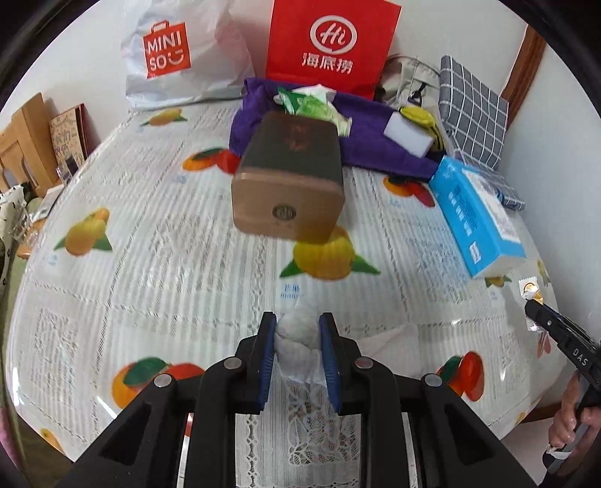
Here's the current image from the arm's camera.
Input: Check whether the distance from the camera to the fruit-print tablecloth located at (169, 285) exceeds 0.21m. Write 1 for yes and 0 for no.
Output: 0
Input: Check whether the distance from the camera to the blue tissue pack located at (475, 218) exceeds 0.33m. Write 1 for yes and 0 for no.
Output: 0
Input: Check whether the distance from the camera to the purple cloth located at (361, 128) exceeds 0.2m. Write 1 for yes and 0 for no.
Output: 1
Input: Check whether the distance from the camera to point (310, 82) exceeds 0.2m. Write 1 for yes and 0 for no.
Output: 1
